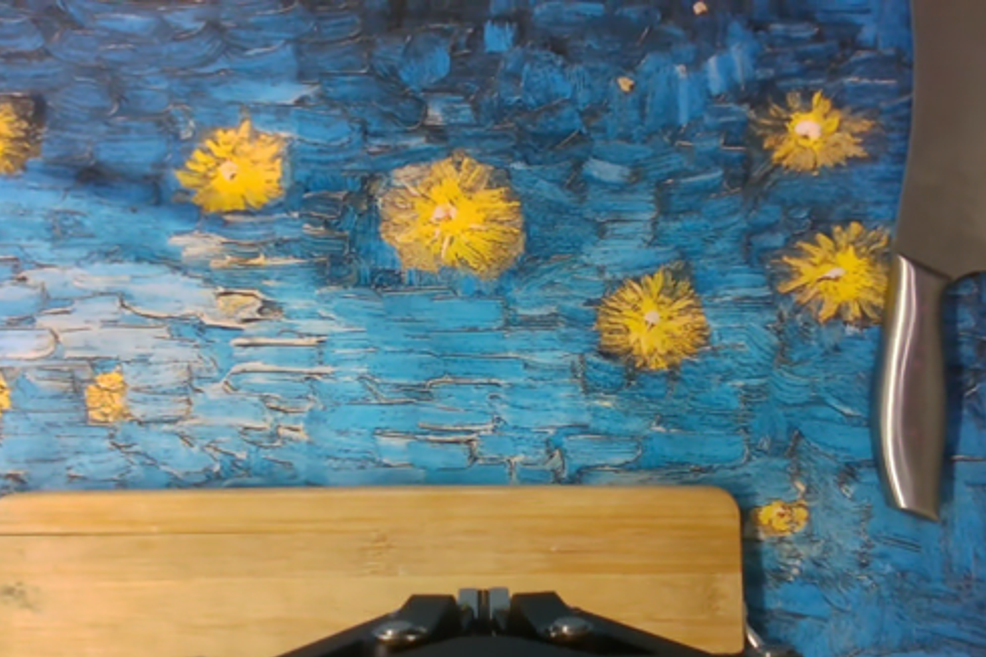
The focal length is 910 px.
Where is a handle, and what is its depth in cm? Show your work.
Position in the image: (910, 404)
Opposite edges: (902, 508), (920, 267)
Size in pixels = sqrt((920 - 902)**2 + (508 - 267)**2) = 242 px
True size ~ 11.2 cm
Distance from the camera = focal length * true size / size in pixels = 910 * 11.2 / 242 = 42.1 cm
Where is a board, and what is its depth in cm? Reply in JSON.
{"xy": [144, 577], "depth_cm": 40.4}
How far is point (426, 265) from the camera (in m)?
0.432
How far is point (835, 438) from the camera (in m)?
0.433
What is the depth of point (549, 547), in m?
0.411
